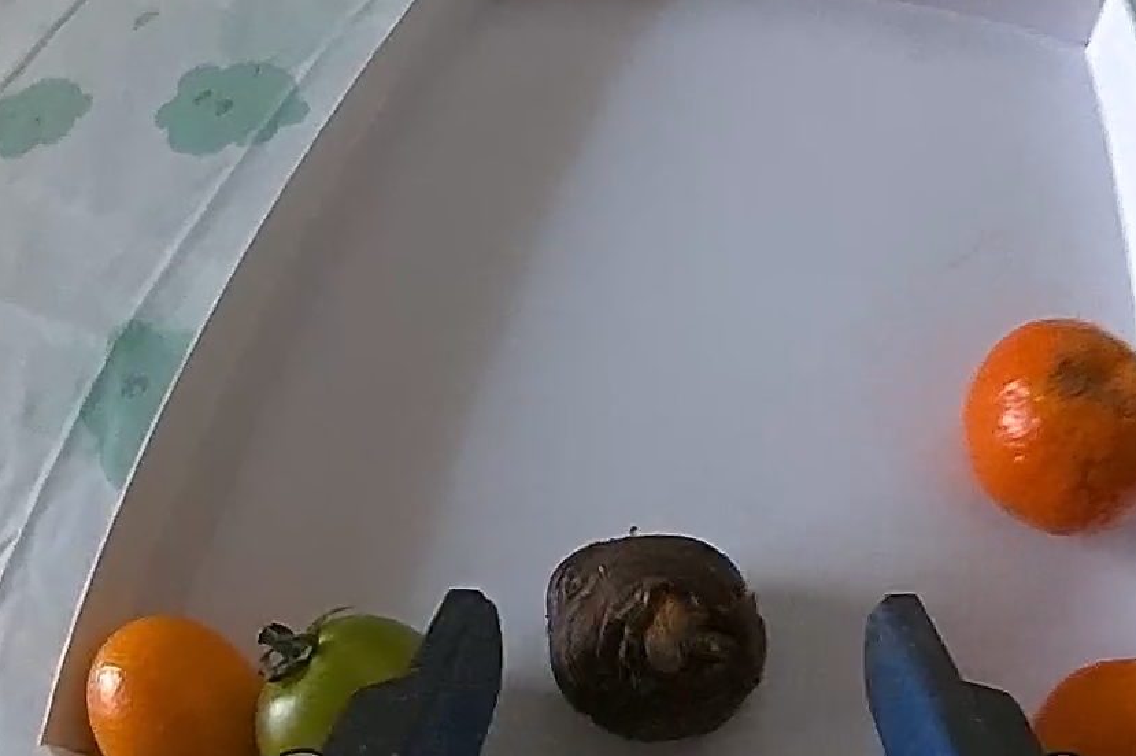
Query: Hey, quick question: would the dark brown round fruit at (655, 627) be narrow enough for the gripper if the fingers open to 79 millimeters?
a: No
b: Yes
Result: b: Yes
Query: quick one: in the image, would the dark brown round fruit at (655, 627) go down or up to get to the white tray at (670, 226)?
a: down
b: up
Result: b: up
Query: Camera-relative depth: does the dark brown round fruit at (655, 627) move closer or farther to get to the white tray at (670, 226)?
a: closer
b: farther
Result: b: farther
